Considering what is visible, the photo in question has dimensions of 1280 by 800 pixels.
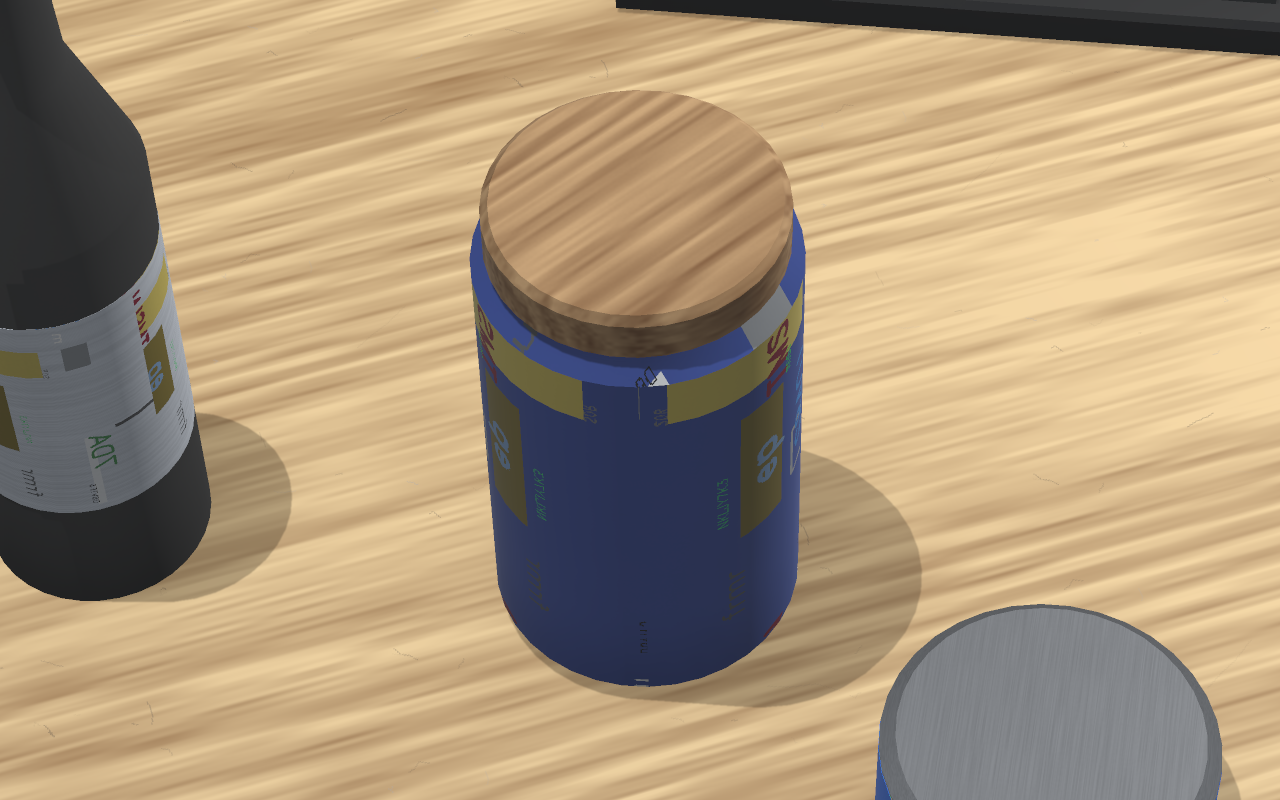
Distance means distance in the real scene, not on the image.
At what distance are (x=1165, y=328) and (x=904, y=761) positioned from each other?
0.613 ft

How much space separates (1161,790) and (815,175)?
0.247 m

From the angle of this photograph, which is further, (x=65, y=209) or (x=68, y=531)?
(x=68, y=531)

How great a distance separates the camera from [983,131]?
1.071 m

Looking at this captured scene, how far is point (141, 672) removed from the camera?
959mm

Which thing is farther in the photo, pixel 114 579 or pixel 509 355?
pixel 114 579

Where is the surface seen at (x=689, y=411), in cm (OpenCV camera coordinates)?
(1.2, 0.3, 85.7)

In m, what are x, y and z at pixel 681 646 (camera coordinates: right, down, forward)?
(0.011, 0.063, 0.933)

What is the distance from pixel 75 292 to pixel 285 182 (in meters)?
0.194

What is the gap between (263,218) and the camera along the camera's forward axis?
1.055 m

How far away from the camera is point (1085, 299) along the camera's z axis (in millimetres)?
1031

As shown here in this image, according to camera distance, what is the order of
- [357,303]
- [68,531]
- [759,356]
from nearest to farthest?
[759,356] → [68,531] → [357,303]

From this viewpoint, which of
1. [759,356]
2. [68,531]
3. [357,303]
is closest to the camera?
[759,356]

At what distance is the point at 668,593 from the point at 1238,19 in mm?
286

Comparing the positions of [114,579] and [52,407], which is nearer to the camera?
[52,407]

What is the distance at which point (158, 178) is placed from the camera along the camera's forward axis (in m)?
1.066

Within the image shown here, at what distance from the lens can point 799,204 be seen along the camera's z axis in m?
1.055

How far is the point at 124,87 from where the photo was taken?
1088 millimetres

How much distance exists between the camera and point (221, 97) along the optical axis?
108.5 centimetres

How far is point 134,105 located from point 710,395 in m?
0.296

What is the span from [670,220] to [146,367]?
0.489ft

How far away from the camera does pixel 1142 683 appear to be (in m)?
0.909

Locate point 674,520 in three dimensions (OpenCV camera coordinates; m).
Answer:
(0.008, 0.029, 0.889)
